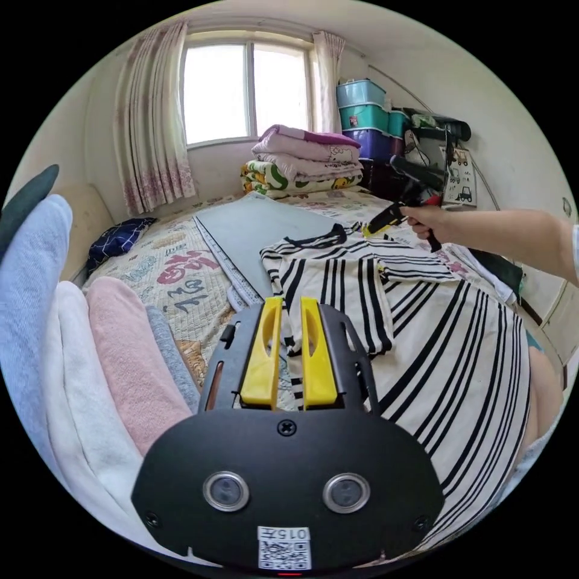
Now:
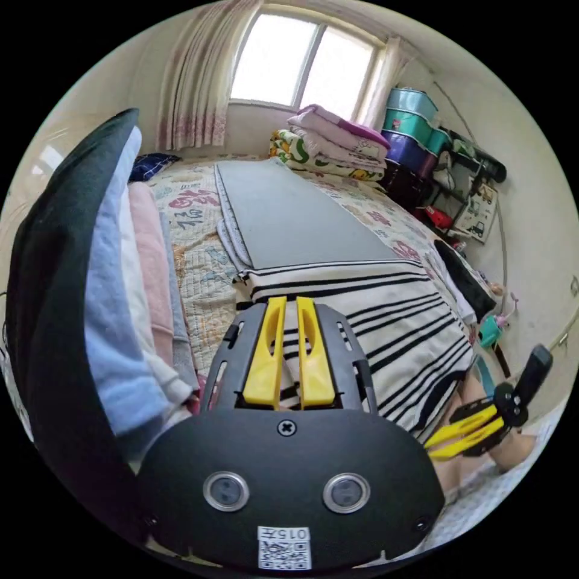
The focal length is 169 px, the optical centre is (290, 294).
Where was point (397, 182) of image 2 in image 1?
[376, 178]
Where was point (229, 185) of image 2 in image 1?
[219, 236]
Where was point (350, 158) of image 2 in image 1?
[327, 169]
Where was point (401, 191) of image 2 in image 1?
[383, 185]
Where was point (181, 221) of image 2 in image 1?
[179, 302]
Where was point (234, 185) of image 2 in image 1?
[226, 235]
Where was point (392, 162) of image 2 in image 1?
[365, 160]
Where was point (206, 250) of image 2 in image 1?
hidden
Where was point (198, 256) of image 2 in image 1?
hidden
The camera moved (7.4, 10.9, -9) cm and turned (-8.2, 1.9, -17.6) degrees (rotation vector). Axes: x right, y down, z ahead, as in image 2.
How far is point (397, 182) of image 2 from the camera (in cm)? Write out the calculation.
In image 1: (376, 178)
Lens distortion: too large to triangulate
Estimated depth ≈ 136.4 cm
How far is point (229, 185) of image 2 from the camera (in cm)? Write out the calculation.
In image 1: (219, 236)
Lens distortion: too large to triangulate
Estimated depth ≈ 60.9 cm
